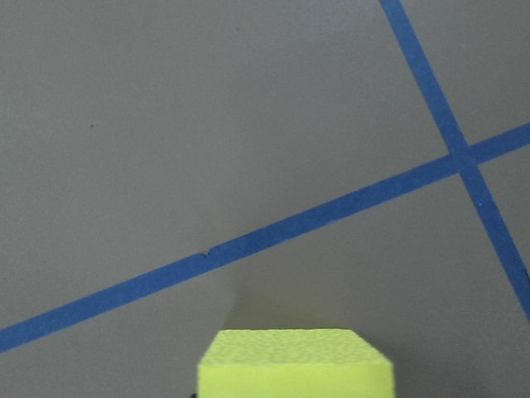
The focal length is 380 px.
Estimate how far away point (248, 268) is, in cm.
18.3
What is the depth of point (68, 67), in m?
0.197
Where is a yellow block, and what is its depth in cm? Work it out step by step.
Position in the image: (293, 365)
Edge pixels: (199, 363), (392, 363)
Size in pixels = 392 - 199 = 193 px
Actual size ≈ 6.0 cm
Depth = focal length · actual size / size in pixels = 380 · 6.0 / 193 = 11.8 cm
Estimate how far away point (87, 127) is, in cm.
19.3
